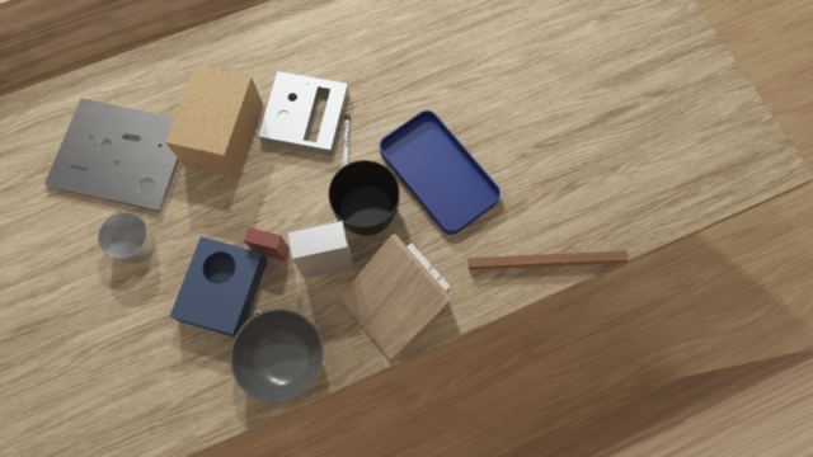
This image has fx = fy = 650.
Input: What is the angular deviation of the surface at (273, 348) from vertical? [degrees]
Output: 88
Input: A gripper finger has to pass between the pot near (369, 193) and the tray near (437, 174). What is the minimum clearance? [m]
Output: 0.027
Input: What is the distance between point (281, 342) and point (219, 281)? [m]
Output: 0.135
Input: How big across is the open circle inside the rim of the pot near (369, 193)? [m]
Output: 0.104
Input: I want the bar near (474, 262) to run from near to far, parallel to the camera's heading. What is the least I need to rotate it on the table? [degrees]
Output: 86
